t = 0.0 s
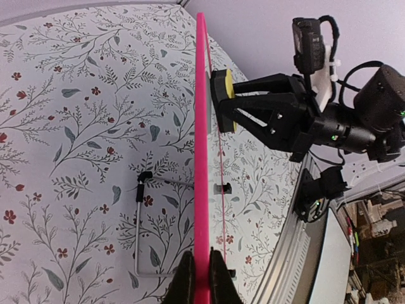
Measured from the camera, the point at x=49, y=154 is 24.1 centimeters away.
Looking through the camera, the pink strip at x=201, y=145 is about 10.4 centimeters away.
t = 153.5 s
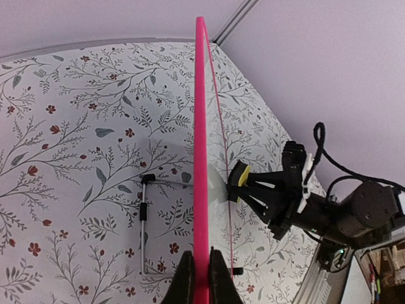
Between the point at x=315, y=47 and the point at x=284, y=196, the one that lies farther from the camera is the point at x=315, y=47.
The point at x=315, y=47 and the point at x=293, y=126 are 28.0 centimeters apart.
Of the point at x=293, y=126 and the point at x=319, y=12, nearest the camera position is the point at x=319, y=12.
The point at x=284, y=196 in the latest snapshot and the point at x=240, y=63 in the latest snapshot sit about 61.3 centimeters from each other.
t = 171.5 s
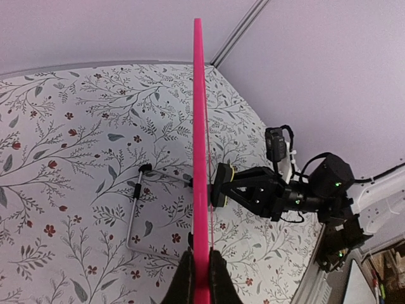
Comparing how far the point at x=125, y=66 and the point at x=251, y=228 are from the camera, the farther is the point at x=125, y=66.
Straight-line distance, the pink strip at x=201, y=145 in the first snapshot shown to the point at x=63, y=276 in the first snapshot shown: 24.1 centimeters.
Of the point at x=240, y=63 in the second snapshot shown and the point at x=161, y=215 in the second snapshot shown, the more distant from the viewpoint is the point at x=240, y=63 in the second snapshot shown.
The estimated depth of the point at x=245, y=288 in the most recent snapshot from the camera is 33.5 centimeters.
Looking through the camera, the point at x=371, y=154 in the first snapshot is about 23.4 centimeters away.
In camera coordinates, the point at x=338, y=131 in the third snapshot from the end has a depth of 21.5 centimeters.
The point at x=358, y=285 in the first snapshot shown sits 62.6 centimeters from the camera.
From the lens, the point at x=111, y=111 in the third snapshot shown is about 41.2 centimeters away.
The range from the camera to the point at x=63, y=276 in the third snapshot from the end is 19.1 centimeters.
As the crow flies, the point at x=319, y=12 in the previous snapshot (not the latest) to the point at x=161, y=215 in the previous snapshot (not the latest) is 70.7 centimeters.
